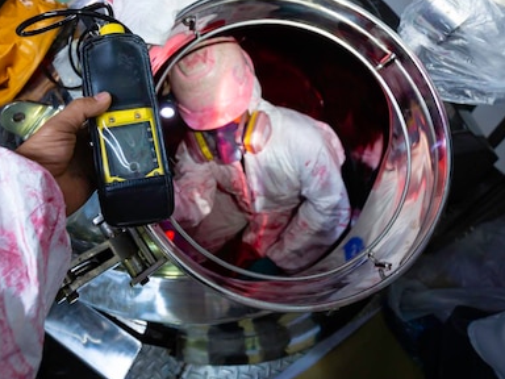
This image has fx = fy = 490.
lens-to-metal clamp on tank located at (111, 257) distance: 0.78 m
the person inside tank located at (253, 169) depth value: 1.21 m
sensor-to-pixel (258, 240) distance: 1.25 m
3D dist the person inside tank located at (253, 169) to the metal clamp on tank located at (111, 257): 0.52 m
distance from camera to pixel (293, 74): 1.33 m
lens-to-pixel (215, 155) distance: 1.24 m
